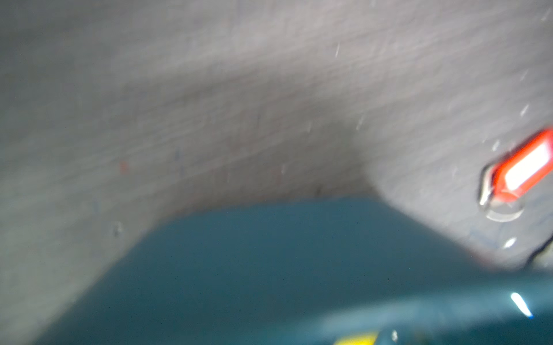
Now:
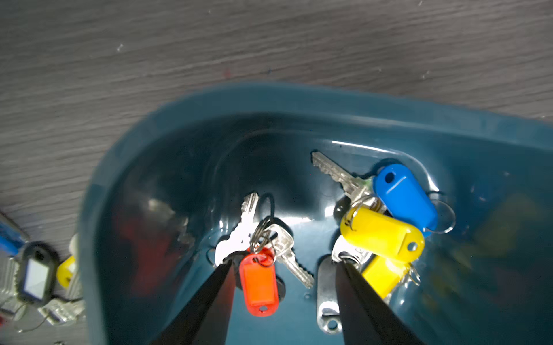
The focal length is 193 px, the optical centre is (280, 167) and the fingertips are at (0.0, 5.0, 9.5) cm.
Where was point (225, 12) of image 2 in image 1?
[104, 103]
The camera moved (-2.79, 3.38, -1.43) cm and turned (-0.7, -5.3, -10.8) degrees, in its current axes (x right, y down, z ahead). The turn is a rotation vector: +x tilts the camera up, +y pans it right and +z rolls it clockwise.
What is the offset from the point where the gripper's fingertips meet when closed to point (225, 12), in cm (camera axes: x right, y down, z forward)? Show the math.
Match in image 1: (104, 103)
Lens distortion: small
Without the rotation = (104, 103) rotated by (0.7, 5.3, 10.8) degrees = (147, 77)
Parallax in x = 147 − 225 = -78 px
Pixels from centre = 147 − 280 = -133 px
Depth = (focal length × move right − pixels from centre × move ahead) / parallax = (193 × (-2.79) − (-133) × (-1.43)) / (-78) = (-538.47 − 190.19) / (-78) = -728.66 / (-78) = 9.3 cm
Right of the camera ≈ -2.6 cm
Down from the camera ≈ -7.0 cm
Offset = (right, down, depth) − fingertips = (-2.6, -7.0, 9.3) − (0.0, 5.0, 9.5) = (-2.6, -12.0, -0.2) cm
Between the fingers? no
